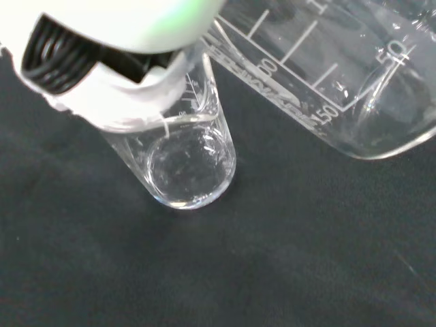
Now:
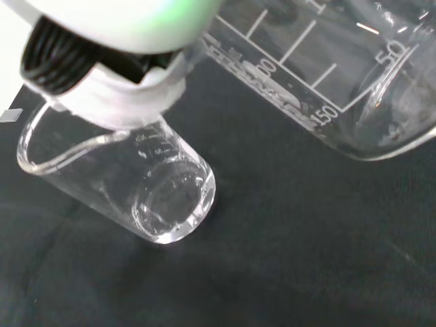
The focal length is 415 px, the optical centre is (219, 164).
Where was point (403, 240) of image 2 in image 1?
[409, 254]
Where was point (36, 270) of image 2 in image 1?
[17, 205]
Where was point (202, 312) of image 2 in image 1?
[218, 282]
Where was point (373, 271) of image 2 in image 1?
[381, 275]
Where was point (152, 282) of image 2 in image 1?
[164, 244]
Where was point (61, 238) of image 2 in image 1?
[48, 176]
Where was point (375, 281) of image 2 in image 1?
[382, 283]
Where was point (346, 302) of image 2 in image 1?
[356, 297]
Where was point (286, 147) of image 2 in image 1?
[309, 143]
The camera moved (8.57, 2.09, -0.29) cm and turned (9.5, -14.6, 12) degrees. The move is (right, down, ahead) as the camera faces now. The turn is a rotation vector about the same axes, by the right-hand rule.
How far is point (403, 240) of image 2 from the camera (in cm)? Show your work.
Match in image 1: (409, 254)
Lens distortion: small
Without the rotation = (409, 254) rotated by (-9.5, 14.6, -12) degrees = (599, 288)
Disparity in x = 599 - 403 = 196 px
Pixels from centre = 599 - 219 = 380 px
Depth = (focal length · move right - pixels from centre · move ahead) / disparity = (415 · 8.57 - 380 · (-0.29)) / 196 = (3556.55 - (-110.2)) / 196 = 3666.75 / 196 = 18.7 cm
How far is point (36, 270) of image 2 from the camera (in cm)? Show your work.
Match in image 1: (17, 205)
Lens distortion: small
Without the rotation = (17, 205) rotated by (-9.5, 14.6, -12) degrees = (149, 299)
Disparity in x = 149 - 36 = 113 px
Pixels from centre = 149 - 219 = -70 px
Depth = (focal length · move right - pixels from centre · move ahead) / disparity = (415 · 8.57 - (-70) · (-0.29)) / 113 = (3556.55 - 20.3) / 113 = 3536.25 / 113 = 31.3 cm
